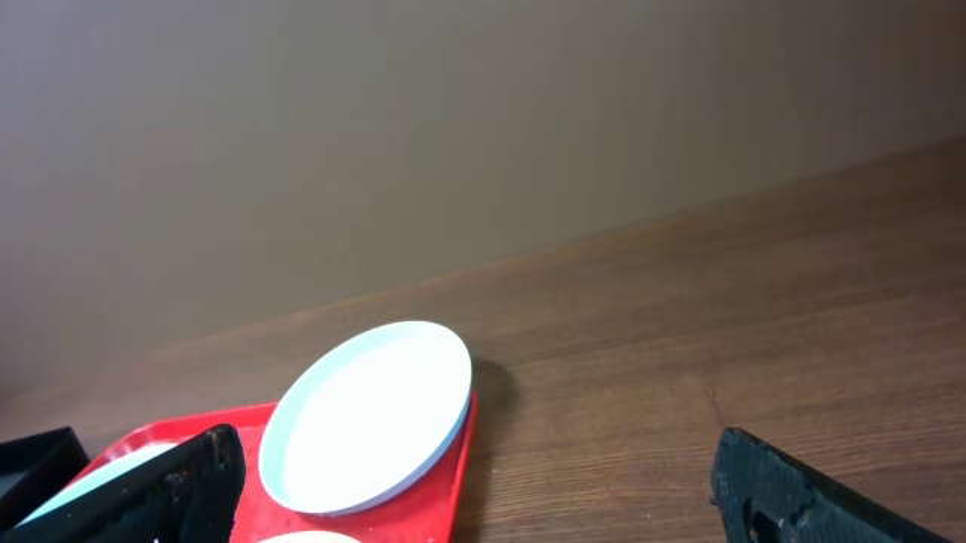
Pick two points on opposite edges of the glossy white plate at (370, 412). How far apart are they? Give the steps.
Physical size ≈ 17.9 cm
Edge pixels: (277, 501), (458, 338)
Apparent size = √((458 − 277)² + (501 − 338)²) = 244 px
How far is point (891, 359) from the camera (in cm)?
30.5
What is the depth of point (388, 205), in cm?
61.2
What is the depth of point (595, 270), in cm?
52.7
